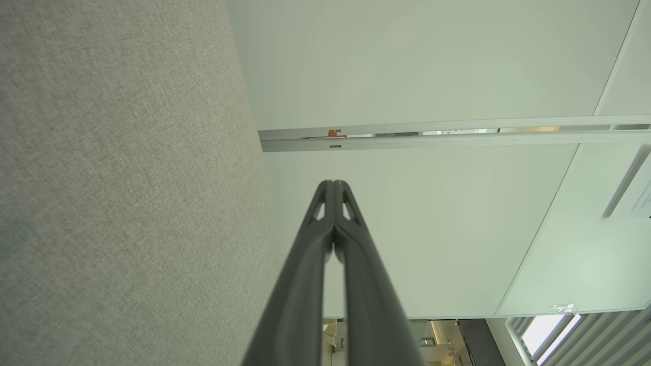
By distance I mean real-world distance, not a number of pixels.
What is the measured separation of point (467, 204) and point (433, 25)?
58.0cm

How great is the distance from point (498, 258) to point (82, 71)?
4.008 feet

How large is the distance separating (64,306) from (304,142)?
67.7 centimetres

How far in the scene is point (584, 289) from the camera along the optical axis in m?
1.015

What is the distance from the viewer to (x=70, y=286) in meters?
0.128

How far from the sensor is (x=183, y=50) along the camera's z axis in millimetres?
225

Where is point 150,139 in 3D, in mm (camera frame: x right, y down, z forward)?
(-131, -27, 184)

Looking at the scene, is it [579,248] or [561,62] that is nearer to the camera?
[561,62]

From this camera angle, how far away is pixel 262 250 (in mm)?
402

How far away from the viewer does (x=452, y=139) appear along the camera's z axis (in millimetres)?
739

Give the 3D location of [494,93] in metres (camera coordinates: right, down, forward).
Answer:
(0.458, -0.222, 0.662)

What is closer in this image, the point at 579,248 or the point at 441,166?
the point at 441,166

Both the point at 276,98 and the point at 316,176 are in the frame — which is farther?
the point at 316,176

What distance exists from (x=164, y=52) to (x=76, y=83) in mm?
83

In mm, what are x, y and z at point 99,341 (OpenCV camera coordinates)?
(-138, 102, 143)

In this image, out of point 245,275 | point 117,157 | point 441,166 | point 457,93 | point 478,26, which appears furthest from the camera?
point 441,166

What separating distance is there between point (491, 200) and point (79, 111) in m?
1.000

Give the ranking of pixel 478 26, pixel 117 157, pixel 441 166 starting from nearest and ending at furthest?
pixel 117 157 → pixel 478 26 → pixel 441 166

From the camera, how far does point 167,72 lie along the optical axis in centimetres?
20.4

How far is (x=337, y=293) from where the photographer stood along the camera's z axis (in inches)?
43.45

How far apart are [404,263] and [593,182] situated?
0.692 metres

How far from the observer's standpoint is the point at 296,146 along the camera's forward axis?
784 mm

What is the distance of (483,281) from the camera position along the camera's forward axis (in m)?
1.022
